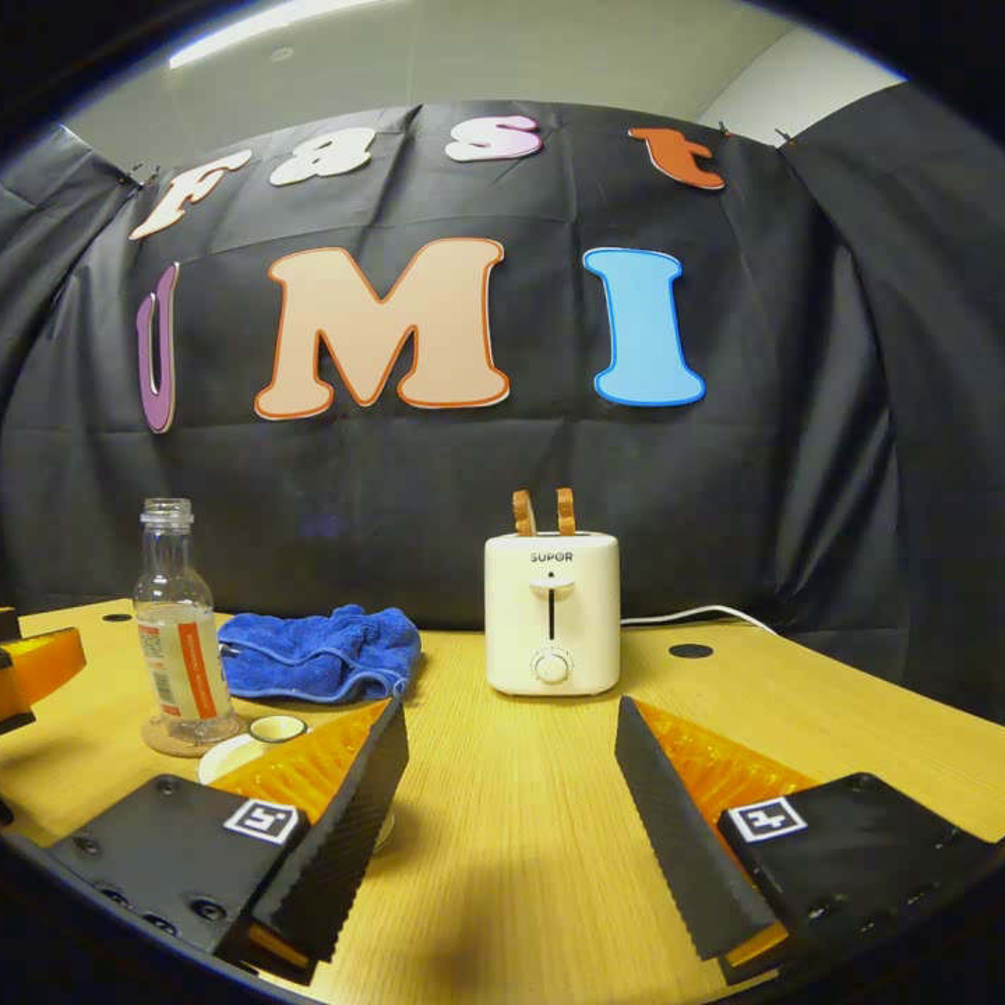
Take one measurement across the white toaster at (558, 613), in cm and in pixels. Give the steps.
Physical span ≈ 12.6 cm
Endpoints: (484, 615), (618, 613)
Apparent span = √((618 − 484)² + (615 − 613)²) = 134 px
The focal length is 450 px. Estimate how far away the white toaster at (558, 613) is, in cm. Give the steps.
Distance = focal length × physical span ÷ apparent span = 450 × 12.6 ÷ 134 = 42.3 cm
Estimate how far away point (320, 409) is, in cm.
60.8
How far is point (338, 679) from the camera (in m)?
0.371
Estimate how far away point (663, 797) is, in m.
0.090
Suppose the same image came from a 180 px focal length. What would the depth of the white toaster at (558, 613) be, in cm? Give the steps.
Distance = focal length × physical span ÷ apparent span = 180 × 12.6 ÷ 134 = 16.9 cm
